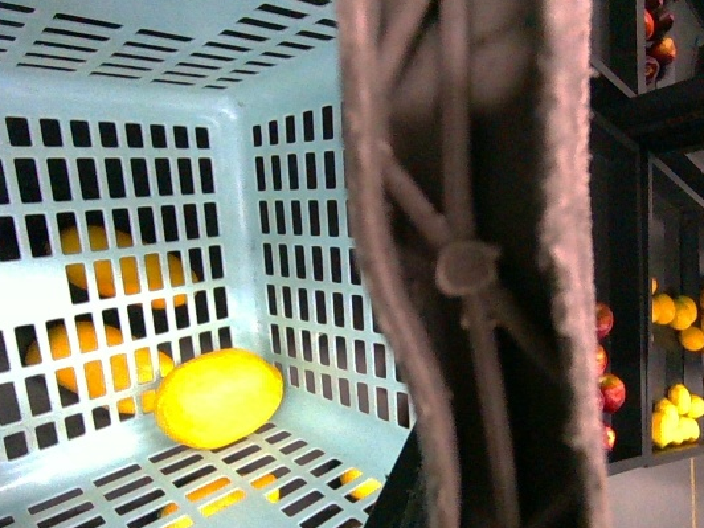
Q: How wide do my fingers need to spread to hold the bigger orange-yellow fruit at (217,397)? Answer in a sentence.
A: The estimated width of the bigger orange-yellow fruit at (217,397) is 0.078 m.
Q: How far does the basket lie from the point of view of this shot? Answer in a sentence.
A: The camera sees the basket at a depth of 0.303 m.
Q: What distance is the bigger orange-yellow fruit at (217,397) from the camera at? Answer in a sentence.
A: The bigger orange-yellow fruit at (217,397) sits 0.321 m from the camera.
